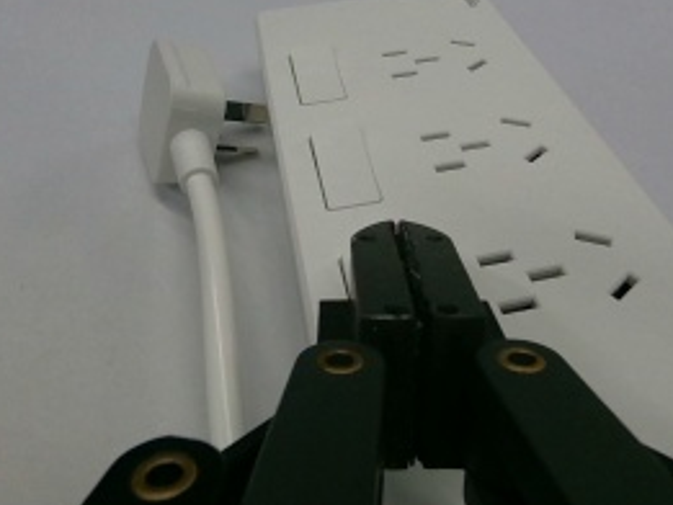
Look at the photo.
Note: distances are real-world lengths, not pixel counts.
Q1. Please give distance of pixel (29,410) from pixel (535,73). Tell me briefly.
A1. About 16 cm apart.

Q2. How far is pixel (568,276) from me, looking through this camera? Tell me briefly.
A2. I'd say 12 cm.

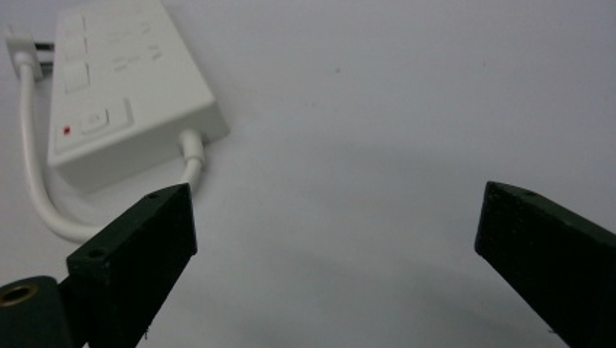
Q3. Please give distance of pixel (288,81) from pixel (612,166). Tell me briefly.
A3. About 18 cm apart.

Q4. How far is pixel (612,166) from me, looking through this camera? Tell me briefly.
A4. I'd say 14 cm.

